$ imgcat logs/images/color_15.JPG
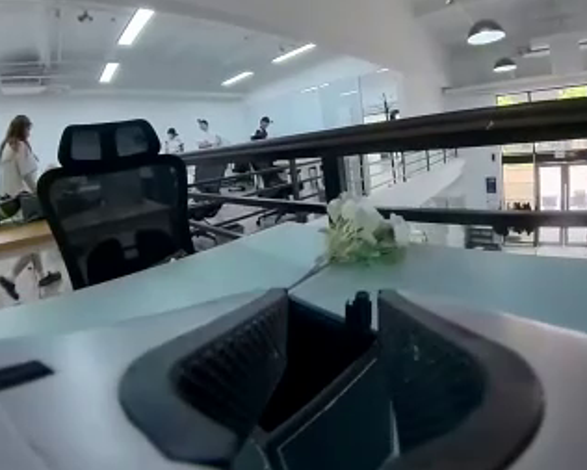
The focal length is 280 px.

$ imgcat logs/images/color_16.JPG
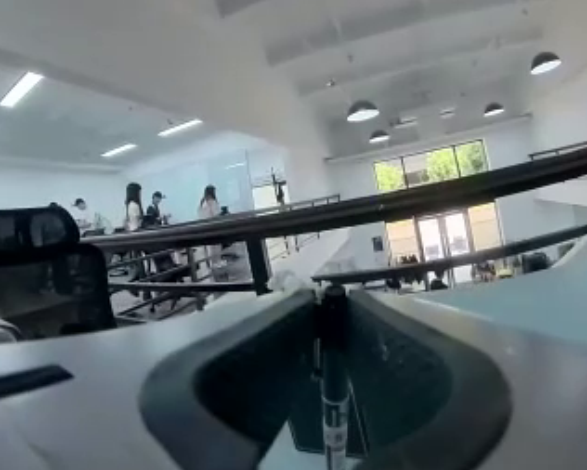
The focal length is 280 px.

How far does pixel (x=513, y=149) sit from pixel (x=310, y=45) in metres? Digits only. 5.12
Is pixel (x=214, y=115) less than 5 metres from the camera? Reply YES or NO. YES
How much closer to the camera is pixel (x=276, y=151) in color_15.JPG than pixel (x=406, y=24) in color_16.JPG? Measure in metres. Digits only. 2.55
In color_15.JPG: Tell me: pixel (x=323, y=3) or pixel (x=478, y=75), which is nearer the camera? pixel (x=323, y=3)
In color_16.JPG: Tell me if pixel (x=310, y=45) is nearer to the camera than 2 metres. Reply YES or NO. NO
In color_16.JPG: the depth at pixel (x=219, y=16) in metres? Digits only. 3.08
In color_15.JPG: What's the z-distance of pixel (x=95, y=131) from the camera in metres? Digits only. 0.90
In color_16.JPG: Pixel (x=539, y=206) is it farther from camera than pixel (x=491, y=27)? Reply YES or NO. YES
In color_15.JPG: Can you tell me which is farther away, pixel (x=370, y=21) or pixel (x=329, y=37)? pixel (x=370, y=21)
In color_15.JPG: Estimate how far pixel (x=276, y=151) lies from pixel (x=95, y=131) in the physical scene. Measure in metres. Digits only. 0.69
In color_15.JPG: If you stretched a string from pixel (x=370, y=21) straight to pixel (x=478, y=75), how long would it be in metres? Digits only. 3.31
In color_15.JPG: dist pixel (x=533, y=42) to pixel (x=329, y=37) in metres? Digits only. 4.60
